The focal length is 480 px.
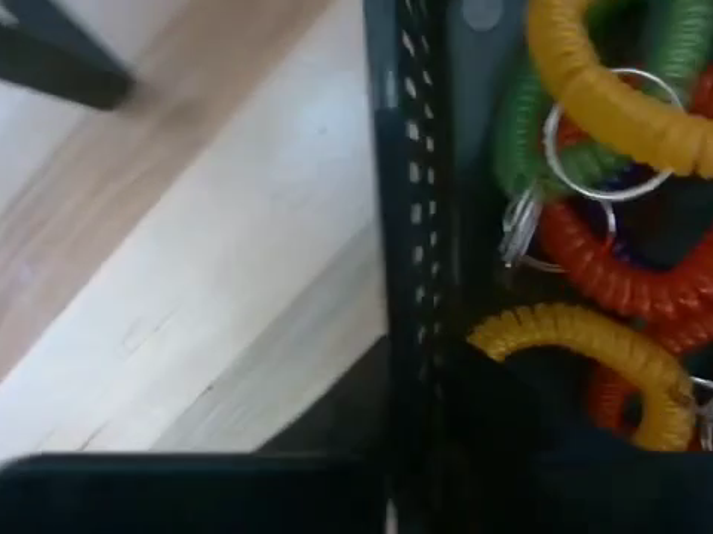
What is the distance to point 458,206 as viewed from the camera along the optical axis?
11.5 centimetres

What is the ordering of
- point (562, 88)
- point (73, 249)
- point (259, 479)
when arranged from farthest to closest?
1. point (73, 249)
2. point (562, 88)
3. point (259, 479)

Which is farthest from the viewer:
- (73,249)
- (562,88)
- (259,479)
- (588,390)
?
(73,249)

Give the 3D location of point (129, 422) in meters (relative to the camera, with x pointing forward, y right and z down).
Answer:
(0.139, -0.064, 0.044)

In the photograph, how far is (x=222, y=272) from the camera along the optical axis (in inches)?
5.07

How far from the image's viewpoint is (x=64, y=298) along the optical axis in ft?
0.44

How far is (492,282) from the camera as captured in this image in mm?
117

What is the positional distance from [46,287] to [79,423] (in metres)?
0.04

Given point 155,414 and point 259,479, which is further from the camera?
point 155,414

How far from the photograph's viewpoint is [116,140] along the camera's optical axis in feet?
0.41

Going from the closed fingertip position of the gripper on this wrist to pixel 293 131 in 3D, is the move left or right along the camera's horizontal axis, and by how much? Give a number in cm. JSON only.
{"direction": "left", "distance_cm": 3.1}

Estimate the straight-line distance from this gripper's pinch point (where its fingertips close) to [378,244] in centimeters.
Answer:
3.1

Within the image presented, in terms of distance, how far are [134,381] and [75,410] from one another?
0.82 inches

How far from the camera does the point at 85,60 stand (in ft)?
0.35

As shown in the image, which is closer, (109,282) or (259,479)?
(259,479)

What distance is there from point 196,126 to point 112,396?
0.08 meters

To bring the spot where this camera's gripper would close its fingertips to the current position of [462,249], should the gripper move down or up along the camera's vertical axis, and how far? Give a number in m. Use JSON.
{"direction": "up", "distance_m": 0.024}

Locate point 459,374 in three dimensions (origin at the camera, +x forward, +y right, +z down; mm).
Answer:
(84, 18, 19)

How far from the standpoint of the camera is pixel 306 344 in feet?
0.42

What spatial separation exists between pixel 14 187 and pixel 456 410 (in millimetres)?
128

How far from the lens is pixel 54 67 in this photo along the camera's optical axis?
99 mm

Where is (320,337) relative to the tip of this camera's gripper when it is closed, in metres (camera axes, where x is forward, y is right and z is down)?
(0.020, -0.024, -0.001)

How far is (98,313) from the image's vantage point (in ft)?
0.44

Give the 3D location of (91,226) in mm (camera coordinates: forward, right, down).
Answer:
(131, -71, -11)

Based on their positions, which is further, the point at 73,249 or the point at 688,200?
the point at 73,249

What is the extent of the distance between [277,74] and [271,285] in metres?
0.05
